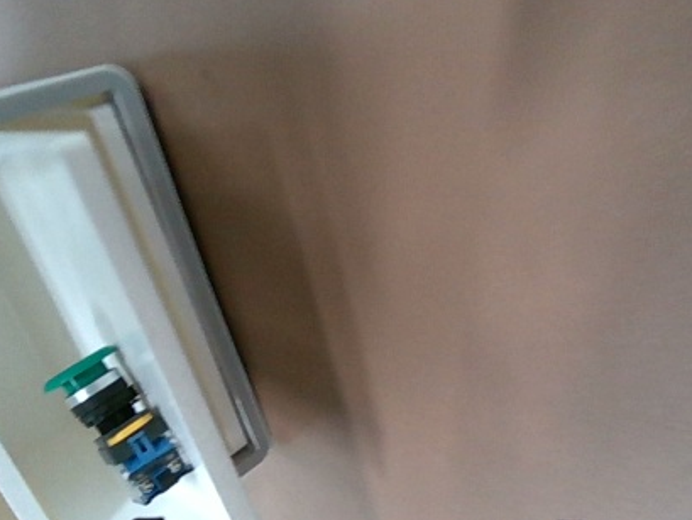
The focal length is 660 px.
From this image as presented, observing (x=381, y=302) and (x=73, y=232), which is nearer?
(x=381, y=302)

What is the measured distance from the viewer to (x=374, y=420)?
1.125 ft

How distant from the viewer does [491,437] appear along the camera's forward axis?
0.269m

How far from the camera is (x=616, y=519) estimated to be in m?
0.229

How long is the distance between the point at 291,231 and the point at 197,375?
6.42 inches

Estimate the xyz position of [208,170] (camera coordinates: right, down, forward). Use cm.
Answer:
(-7.4, -4.8, 37.2)

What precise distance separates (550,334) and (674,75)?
9.6 centimetres

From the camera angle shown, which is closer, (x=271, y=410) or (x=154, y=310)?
(x=154, y=310)

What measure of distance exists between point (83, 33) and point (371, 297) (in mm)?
264

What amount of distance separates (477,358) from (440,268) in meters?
0.039

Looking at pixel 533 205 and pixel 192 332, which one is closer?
pixel 533 205

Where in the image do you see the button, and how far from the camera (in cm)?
(110,403), 33.4 cm

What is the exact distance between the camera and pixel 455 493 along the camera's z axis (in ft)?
1.015

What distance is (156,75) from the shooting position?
0.375 meters

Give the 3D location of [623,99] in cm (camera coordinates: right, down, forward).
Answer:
(7.2, -4.2, 16.7)

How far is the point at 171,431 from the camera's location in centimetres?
33.8

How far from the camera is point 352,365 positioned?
0.337 meters

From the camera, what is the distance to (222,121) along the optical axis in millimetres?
339
